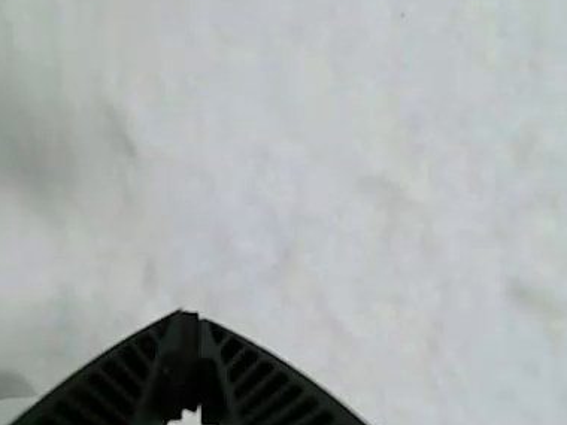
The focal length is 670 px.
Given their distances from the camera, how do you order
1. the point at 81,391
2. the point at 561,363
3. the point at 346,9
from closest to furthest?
1. the point at 81,391
2. the point at 346,9
3. the point at 561,363

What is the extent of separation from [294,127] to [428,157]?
32mm

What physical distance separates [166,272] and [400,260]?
0.06m

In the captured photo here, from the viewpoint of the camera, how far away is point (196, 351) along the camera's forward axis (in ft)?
0.40

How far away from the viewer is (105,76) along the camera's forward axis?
14.5 cm

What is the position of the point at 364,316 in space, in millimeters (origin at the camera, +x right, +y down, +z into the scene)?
(21, 27, 174)

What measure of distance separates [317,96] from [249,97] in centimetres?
1.5

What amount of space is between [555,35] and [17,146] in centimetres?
12.0

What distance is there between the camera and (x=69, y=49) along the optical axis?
0.468ft

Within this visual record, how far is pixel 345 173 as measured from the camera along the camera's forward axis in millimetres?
158

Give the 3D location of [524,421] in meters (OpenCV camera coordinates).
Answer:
(0.066, 0.058, 0.190)

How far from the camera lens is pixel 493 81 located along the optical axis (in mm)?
152

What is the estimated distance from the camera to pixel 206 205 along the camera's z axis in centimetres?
15.9

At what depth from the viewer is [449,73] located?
0.15 m

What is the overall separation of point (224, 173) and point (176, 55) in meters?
0.03

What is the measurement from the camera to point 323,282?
0.17m

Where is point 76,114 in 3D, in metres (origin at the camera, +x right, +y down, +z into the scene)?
(-0.046, -0.022, 0.148)

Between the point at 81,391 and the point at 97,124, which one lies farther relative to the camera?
the point at 97,124

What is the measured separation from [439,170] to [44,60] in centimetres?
9.2

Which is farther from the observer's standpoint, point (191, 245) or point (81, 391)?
point (191, 245)

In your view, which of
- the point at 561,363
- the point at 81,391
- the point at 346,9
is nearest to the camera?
the point at 81,391

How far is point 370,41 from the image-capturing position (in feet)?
0.48
